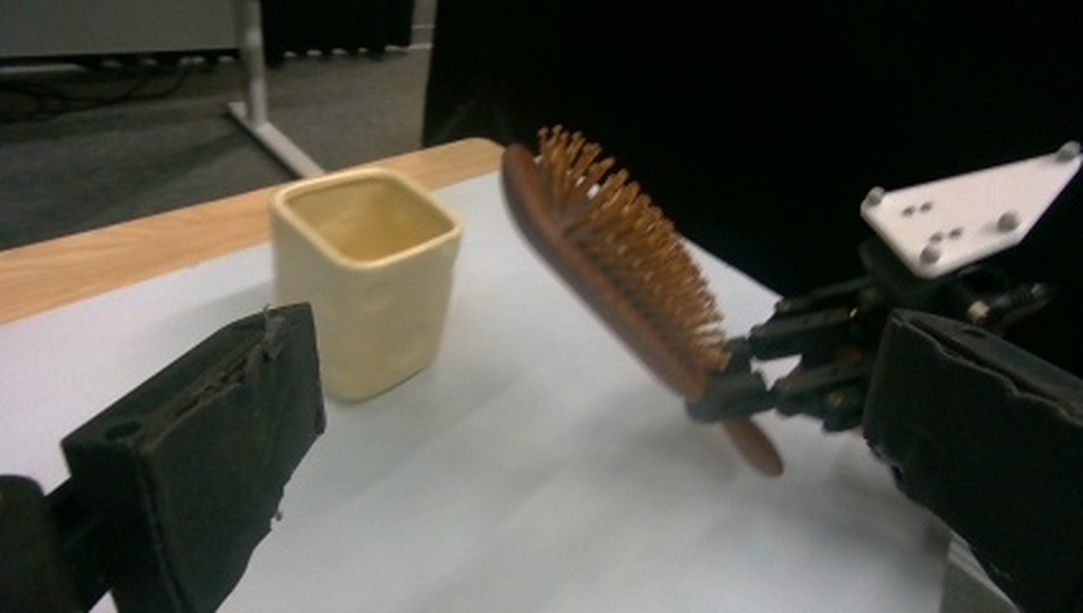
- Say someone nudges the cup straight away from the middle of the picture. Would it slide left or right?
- left
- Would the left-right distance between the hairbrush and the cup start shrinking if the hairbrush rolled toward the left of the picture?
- yes
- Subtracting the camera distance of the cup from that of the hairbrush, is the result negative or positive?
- negative
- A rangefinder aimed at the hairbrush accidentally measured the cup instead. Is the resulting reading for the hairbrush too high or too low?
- too high
